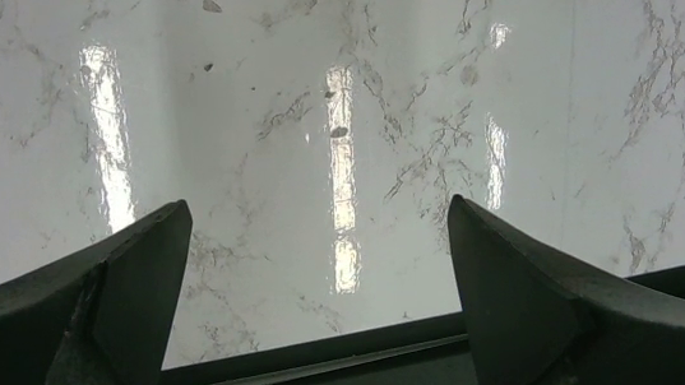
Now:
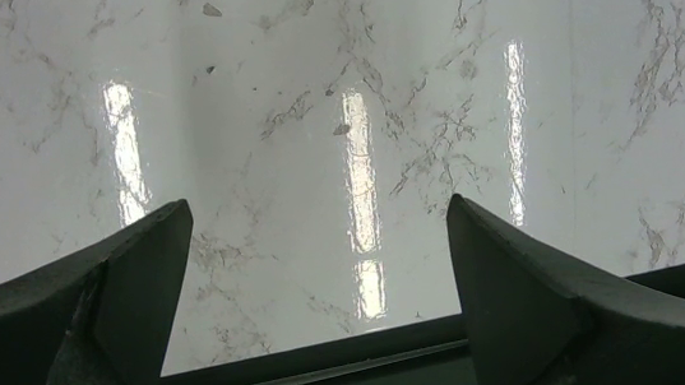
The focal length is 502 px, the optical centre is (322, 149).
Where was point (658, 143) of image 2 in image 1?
[648, 153]
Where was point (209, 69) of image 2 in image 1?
[207, 67]
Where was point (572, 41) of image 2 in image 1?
[573, 50]
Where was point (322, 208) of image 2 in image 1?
[316, 210]
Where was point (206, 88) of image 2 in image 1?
[203, 86]
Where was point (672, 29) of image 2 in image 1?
[671, 42]
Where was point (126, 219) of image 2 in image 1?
[117, 218]
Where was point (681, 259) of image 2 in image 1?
[660, 265]
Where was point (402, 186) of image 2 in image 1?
[397, 190]
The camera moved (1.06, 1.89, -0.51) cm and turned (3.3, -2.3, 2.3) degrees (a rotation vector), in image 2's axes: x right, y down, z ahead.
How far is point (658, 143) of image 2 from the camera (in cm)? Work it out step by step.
Same point in image 1: (648, 153)
Lens distortion: small
Corrected for the turn = (648, 153) rotated by (-3.3, 2.3, -2.3) degrees = (678, 169)
Disparity in y = 169 − 143 = 26 px
Pixels from centre = 169 − 149 = 20 px
Depth = (focal length × move down − pixels from centre × move ahead) ÷ disparity = (502 × 1.89 − 20 × (-0.51)) ÷ 26 = (948.78 − (-10.2)) ÷ 26 = 958.98 ÷ 26 = 36.9 cm
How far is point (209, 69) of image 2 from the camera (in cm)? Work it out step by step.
Same point in image 1: (207, 67)
Lens distortion: small
Corrected for the turn = (207, 67) rotated by (-3.3, 2.3, -2.3) degrees = (226, 101)
Disparity in y = 101 − 69 = 32 px
Pixels from centre = 101 − 149 = -48 px
Depth = (focal length × move down − pixels from centre × move ahead) ÷ disparity = (502 × 1.89 − (-48) × (-0.51)) ÷ 32 = (948.78 − 24.48) ÷ 32 = 924.3 ÷ 32 = 28.9 cm
